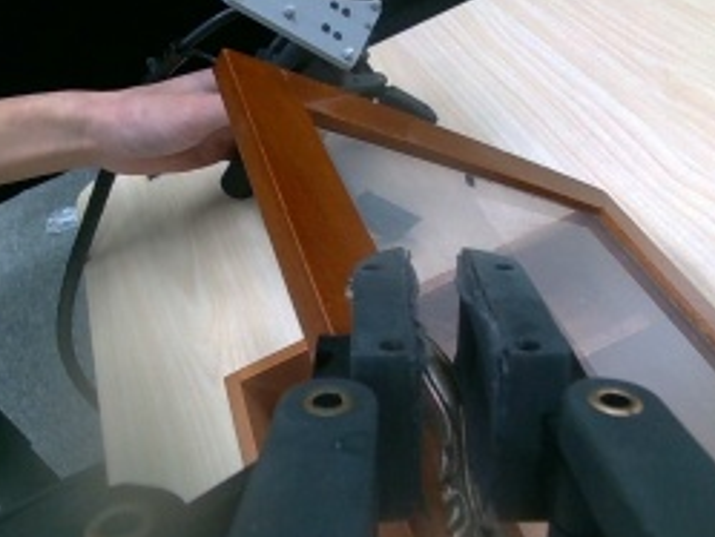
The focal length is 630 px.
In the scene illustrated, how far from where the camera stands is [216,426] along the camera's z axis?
0.346m

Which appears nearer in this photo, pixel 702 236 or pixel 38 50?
pixel 702 236

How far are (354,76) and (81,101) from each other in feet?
0.550

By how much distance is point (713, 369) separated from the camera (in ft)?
0.872

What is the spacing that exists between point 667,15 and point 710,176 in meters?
0.168

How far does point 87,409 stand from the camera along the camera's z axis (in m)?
1.261

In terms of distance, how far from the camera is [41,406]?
1305mm

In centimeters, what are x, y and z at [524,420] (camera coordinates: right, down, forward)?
(2.1, 1.9, 7.9)

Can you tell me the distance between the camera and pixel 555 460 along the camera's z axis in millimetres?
77

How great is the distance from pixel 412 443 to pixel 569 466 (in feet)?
0.068

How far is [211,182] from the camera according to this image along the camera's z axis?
480mm

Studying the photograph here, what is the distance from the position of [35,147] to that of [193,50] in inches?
4.34

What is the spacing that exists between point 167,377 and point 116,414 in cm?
3.6

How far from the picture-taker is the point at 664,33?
0.442 metres

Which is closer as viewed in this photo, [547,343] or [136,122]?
[547,343]

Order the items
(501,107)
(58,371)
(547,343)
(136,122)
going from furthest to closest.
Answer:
(58,371) → (501,107) → (136,122) → (547,343)

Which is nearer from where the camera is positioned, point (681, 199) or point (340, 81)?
point (681, 199)

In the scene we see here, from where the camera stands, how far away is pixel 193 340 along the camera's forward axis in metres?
0.388

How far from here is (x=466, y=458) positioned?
93mm

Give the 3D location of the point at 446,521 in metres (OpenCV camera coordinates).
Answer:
(0.013, 0.037, 0.092)

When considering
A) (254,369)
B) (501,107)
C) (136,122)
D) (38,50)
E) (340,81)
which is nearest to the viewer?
(254,369)

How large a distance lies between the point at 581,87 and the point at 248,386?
0.305 m

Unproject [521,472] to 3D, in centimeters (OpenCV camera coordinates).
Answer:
(2.2, 2.7, 8.1)
